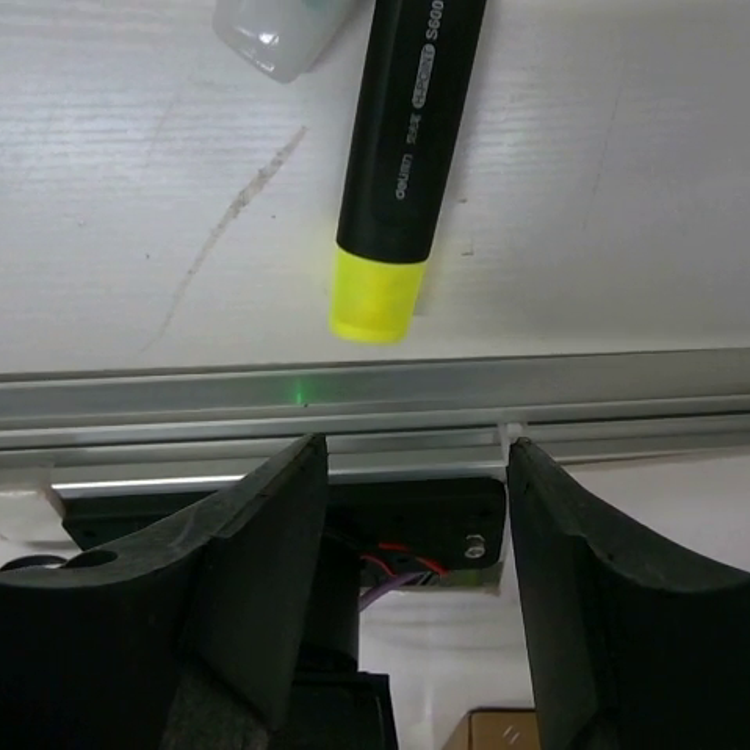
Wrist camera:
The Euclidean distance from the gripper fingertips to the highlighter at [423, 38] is 94 mm.
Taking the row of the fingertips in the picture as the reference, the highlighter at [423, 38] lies above it.
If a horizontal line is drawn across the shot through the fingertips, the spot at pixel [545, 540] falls below it.
